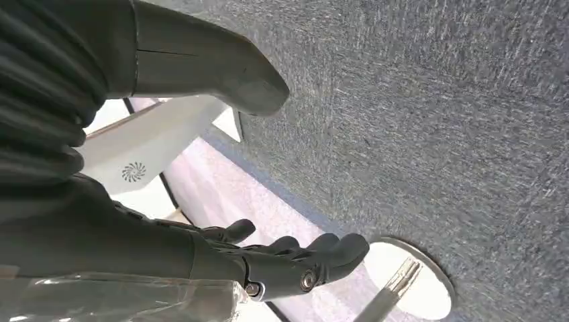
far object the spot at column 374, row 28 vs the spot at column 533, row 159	The spot at column 374, row 28
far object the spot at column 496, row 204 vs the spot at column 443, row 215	The spot at column 443, row 215
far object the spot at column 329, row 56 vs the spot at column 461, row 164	The spot at column 329, row 56
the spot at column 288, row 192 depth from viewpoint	1342 millimeters
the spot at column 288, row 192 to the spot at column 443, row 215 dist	704 millimeters
